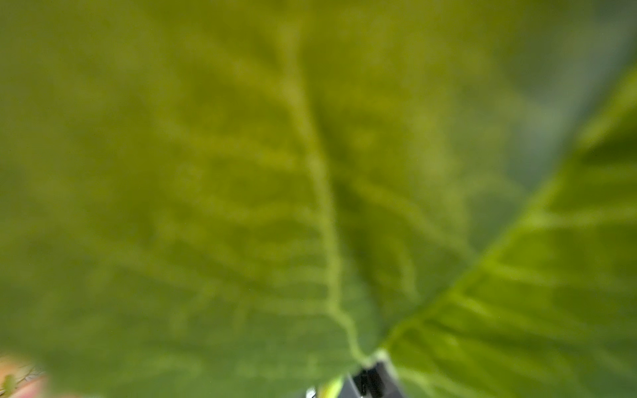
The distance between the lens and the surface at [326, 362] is 6.4 centimetres.
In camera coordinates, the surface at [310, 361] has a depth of 6.6 centimetres.
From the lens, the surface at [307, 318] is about 6.2 centimetres away.
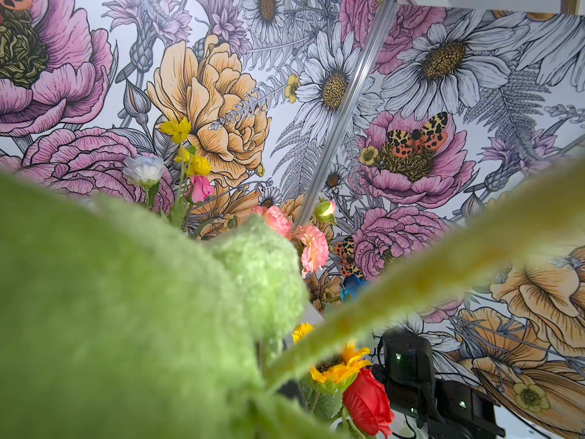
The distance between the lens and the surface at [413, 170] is 76.6 centimetres.
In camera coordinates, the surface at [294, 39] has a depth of 60.5 centimetres.
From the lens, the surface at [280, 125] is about 71.8 centimetres away.
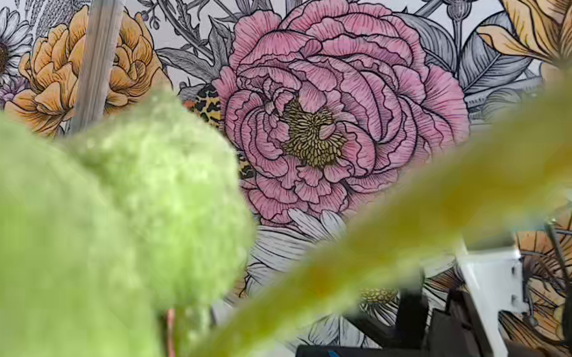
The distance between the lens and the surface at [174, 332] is 9.2 centimetres.
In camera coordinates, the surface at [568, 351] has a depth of 34.4 centimetres.
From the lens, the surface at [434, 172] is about 8.8 centimetres away.
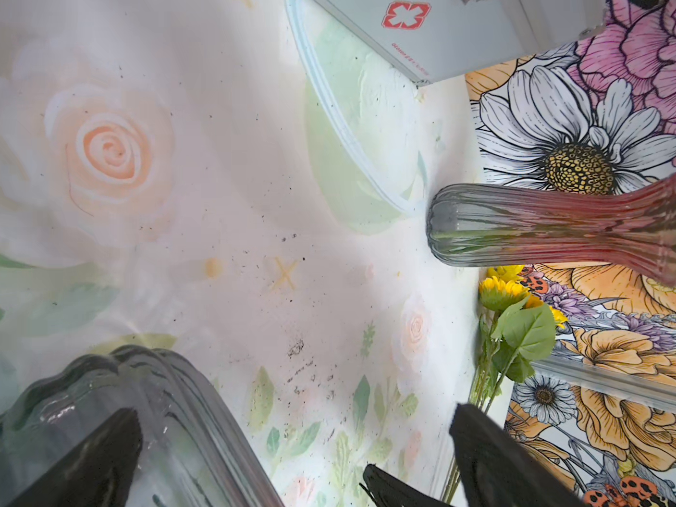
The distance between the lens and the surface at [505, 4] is 25.5 centimetres.
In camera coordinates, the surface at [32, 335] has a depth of 12.9 centimetres.
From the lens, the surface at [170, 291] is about 17.7 centimetres away.
